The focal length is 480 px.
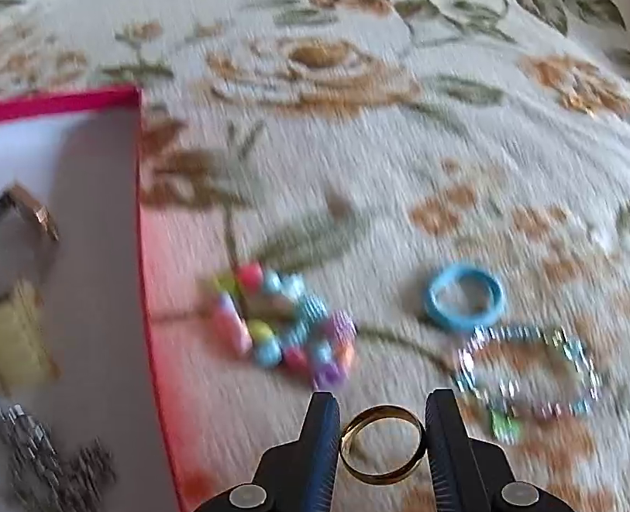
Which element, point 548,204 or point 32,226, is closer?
point 32,226

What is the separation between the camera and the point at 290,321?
19.3cm

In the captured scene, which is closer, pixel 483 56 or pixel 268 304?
pixel 268 304

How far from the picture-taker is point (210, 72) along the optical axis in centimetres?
30.2

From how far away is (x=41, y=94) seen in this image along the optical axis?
281 mm

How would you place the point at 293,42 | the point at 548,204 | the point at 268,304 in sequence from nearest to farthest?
the point at 268,304 < the point at 548,204 < the point at 293,42

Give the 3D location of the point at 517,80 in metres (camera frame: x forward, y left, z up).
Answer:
(0.368, -0.170, 0.155)

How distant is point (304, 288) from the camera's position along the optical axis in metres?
0.211

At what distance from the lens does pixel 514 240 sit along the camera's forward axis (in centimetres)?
24.4

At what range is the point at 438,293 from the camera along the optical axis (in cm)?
21.5

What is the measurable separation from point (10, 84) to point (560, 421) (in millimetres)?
405

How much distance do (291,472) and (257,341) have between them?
10.1cm

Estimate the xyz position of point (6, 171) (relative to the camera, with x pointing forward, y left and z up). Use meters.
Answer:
(0.230, 0.179, 0.050)

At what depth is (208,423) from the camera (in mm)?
165

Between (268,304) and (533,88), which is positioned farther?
(533,88)

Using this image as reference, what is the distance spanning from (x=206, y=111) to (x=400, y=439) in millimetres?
218

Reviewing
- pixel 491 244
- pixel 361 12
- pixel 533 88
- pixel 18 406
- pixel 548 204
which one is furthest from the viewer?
pixel 361 12

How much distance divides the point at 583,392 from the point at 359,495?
0.370 feet

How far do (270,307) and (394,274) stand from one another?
0.061 meters

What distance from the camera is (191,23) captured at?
34.3 centimetres

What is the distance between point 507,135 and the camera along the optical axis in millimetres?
303

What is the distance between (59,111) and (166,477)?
0.217 meters

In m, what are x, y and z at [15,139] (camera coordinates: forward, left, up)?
(0.243, 0.184, 0.072)
